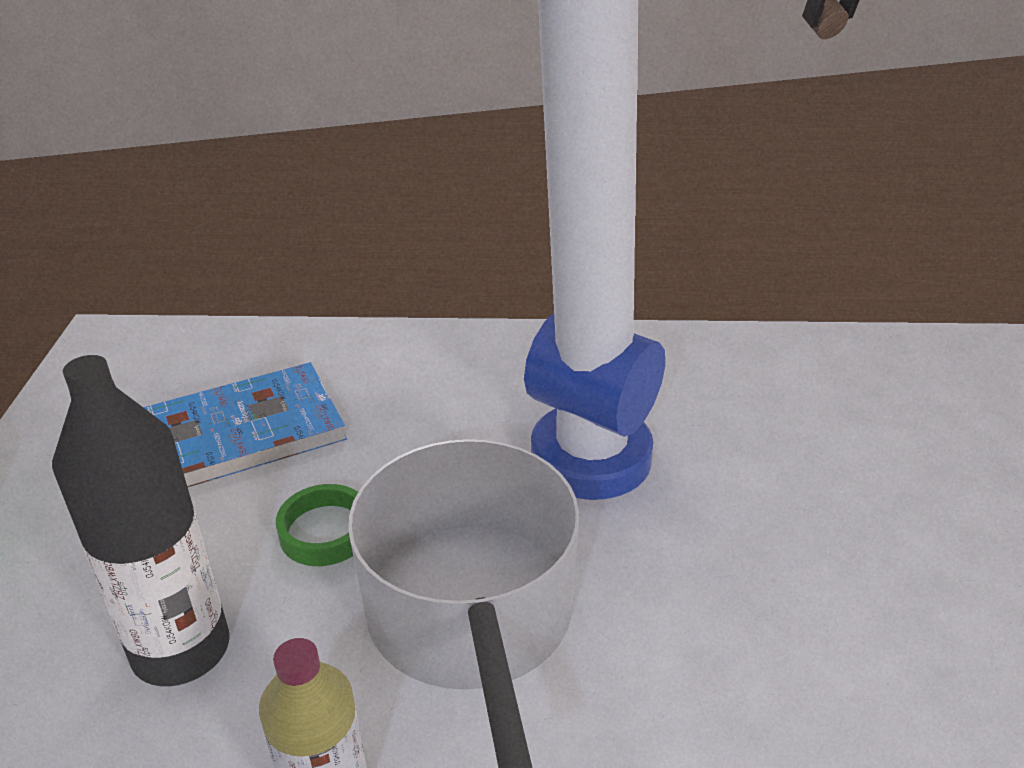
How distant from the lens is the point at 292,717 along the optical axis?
2.202 ft

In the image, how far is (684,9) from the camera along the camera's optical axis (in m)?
3.807

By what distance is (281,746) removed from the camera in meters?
0.681

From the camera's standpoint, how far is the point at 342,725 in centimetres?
68.7

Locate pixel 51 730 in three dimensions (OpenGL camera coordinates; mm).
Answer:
(-384, -289, -817)

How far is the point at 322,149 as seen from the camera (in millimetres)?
3582

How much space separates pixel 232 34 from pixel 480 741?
10.583ft

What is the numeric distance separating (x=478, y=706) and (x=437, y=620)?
9.8 centimetres

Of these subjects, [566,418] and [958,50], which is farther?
[958,50]

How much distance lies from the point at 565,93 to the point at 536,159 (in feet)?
9.117

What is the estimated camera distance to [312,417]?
3.646 ft

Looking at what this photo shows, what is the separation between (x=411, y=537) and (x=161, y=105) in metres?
3.070

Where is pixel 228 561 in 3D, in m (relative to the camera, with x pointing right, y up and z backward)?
(-0.279, -0.175, -0.966)

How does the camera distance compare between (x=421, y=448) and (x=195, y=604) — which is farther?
(x=421, y=448)

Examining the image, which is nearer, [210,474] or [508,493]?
[508,493]

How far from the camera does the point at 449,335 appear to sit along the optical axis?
50.27 inches

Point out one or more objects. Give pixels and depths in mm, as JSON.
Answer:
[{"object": "bottle", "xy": [309, 712], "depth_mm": 672}]

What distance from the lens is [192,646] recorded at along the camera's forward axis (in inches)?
32.82
